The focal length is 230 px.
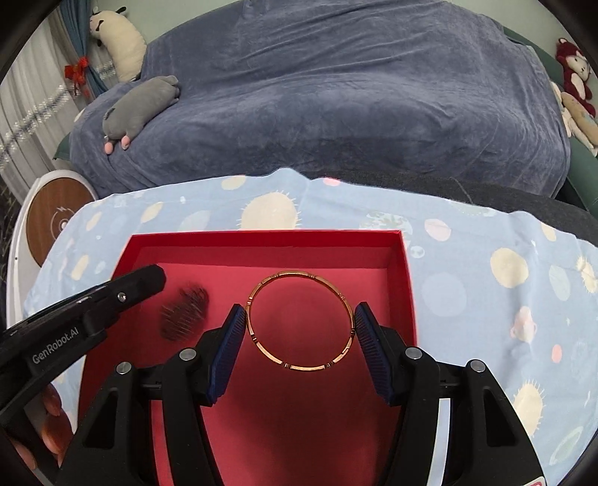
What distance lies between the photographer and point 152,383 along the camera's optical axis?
6.2 centimetres

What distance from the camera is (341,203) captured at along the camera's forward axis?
23.7 centimetres

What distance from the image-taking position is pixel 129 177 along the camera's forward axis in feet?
2.406

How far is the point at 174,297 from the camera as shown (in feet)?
0.639

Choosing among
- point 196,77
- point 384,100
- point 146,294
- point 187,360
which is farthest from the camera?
point 196,77

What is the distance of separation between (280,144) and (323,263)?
54.7 cm

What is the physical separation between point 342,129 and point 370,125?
0.079 meters

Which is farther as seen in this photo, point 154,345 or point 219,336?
point 154,345

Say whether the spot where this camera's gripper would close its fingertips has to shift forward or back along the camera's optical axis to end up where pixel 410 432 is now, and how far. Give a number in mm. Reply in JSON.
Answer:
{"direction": "back", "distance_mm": 88}

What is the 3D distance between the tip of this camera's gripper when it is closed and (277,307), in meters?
0.053

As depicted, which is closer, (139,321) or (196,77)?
(139,321)

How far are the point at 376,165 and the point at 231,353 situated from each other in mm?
666

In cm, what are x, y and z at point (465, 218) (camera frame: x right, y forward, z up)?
(17.7, 20.1, 3.5)

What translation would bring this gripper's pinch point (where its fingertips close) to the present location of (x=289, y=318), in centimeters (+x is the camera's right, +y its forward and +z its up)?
(-1.0, 4.2, -1.5)

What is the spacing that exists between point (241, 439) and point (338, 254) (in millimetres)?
159

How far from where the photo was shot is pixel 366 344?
0.098 metres

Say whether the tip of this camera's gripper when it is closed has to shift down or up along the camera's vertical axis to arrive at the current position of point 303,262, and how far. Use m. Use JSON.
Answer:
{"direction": "up", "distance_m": 0.028}

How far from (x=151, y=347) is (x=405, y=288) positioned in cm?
21.4

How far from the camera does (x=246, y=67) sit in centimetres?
76.4

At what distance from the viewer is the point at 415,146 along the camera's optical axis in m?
0.561

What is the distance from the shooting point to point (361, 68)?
0.651 meters

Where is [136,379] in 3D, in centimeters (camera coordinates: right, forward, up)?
(-5.9, 5.8, -4.6)

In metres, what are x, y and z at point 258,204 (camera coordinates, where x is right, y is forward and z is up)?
(-0.044, 0.239, 0.050)

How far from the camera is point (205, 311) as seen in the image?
18.3cm

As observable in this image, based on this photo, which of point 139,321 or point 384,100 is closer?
point 139,321

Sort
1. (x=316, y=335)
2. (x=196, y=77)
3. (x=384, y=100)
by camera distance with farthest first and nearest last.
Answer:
(x=196, y=77) > (x=384, y=100) > (x=316, y=335)

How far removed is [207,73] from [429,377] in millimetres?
1294
